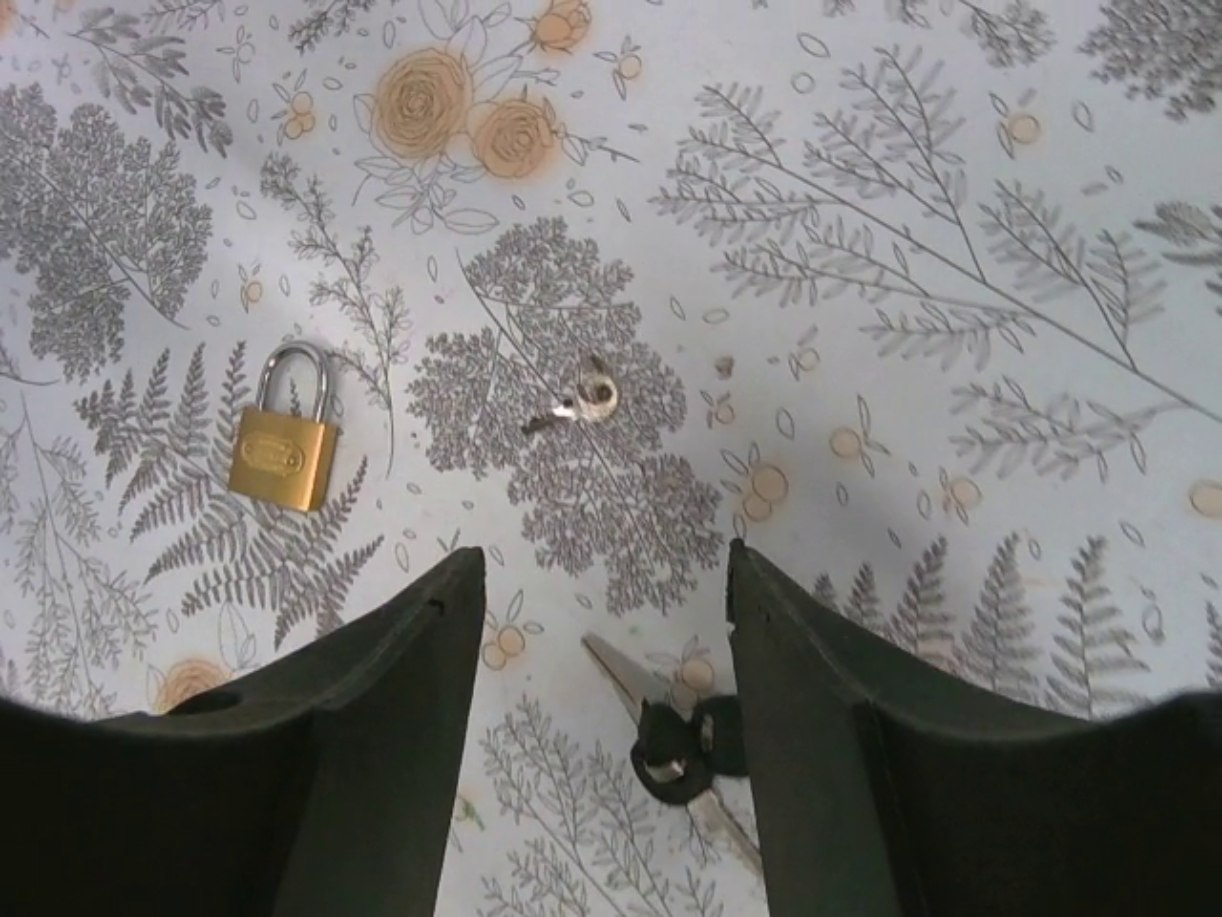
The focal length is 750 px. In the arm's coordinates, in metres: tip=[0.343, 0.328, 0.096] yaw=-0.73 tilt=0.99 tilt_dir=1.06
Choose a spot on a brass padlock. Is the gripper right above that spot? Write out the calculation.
Brass padlock: at (281, 453)
Spot straight below the gripper: (690, 553)
Offset right in the picture ≈ -0.140 m
Offset up in the picture ≈ 0.033 m
Picture right, in the arm's axes = (cos(yaw), sin(yaw)) = (cos(-0.73), sin(-0.73)) = (0.745, -0.667)
Picture up, in the arm's axes = (-sin(yaw), cos(yaw)) = (0.667, 0.745)
Move = offset right × picture right + offset up × picture up = -0.140 × (0.745, -0.667) + 0.033 × (0.667, 0.745) = (-0.082, 0.118) m
Target = tip + move = (0.343, 0.328) + (-0.082, 0.118) = (0.261, 0.446) m
Length of the move = √((-0.082)² + 0.118²) = 0.144 m
Lined up (within 0.02 m)? 0.144 ≥ 0.02, so no
